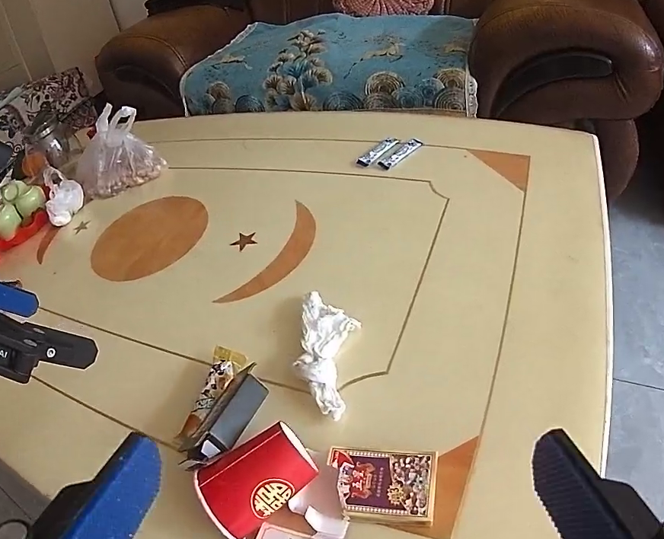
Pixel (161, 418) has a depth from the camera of 0.442 meters.
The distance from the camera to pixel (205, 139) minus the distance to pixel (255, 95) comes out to -0.436 meters.
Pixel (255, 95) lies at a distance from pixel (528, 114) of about 0.778 meters.
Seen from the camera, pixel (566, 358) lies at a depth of 0.406 meters.
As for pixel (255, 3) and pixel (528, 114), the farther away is pixel (255, 3).
